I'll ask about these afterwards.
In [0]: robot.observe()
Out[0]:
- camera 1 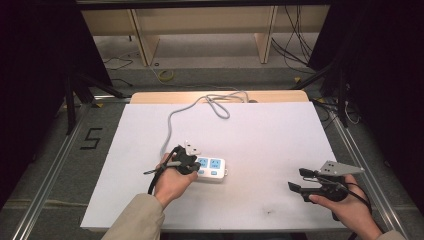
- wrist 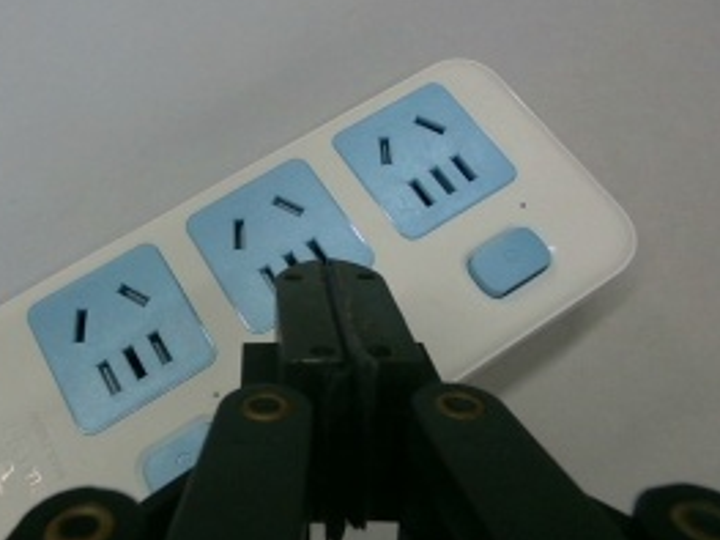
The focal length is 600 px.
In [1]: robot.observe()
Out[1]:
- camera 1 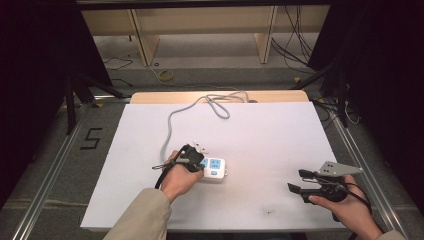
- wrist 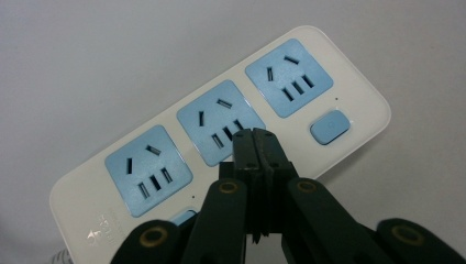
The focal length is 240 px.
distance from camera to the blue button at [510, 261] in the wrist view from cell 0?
5.3 inches.
